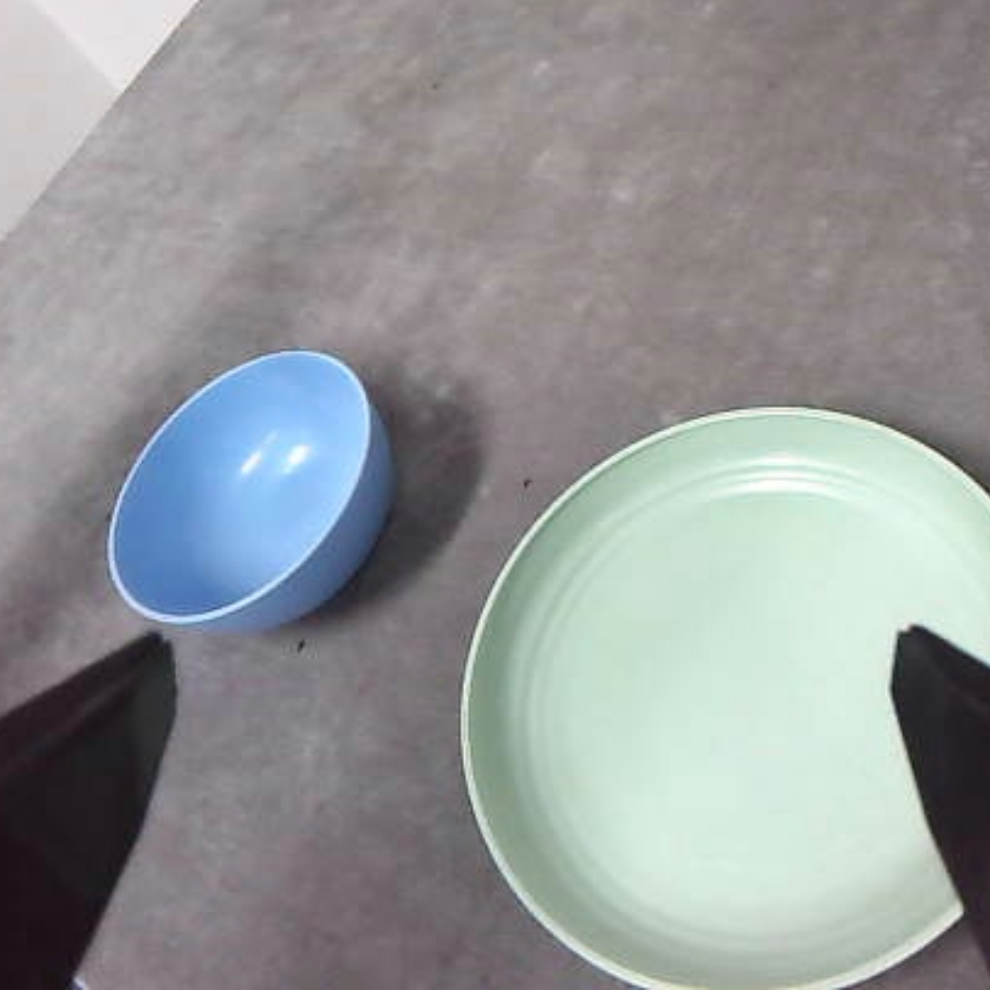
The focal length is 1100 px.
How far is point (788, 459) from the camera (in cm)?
40.8
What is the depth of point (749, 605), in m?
0.390
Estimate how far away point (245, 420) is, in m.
0.534
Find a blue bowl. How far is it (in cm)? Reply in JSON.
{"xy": [252, 491], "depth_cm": 53.5}
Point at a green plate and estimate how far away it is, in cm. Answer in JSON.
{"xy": [757, 698], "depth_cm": 37.1}
